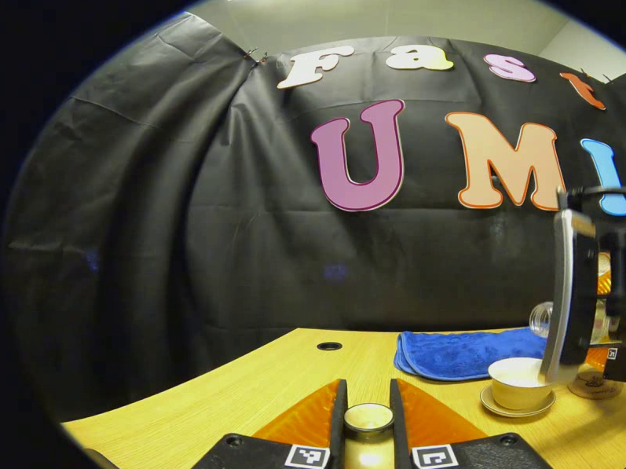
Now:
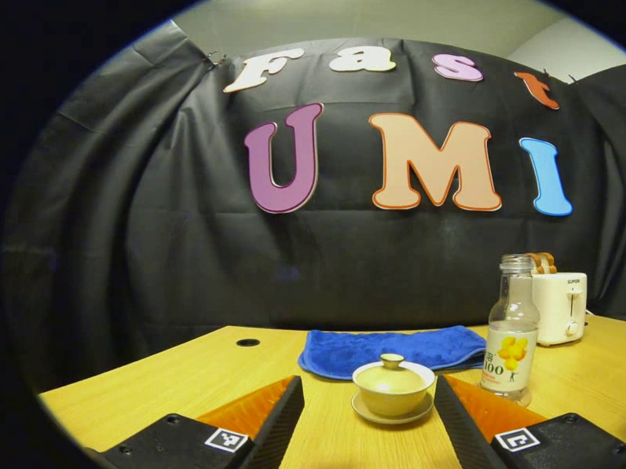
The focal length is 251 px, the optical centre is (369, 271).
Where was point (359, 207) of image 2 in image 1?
[441, 205]
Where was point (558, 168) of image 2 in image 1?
[616, 169]
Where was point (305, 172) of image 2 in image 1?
[389, 169]
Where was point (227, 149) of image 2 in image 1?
[292, 146]
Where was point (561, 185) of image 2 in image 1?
[621, 186]
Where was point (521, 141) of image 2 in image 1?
[582, 142]
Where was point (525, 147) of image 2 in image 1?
[586, 148]
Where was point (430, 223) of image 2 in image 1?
[510, 223]
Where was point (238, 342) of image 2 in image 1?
[318, 346]
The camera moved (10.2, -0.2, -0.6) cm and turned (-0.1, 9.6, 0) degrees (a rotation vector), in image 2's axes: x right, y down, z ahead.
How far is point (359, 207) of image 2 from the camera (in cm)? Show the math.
Match in image 1: (441, 205)
Lens distortion: too large to triangulate
Depth ~ 58.7 cm
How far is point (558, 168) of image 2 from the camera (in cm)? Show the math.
Match in image 1: (616, 169)
Lens distortion: too large to triangulate
Depth ~ 55.0 cm
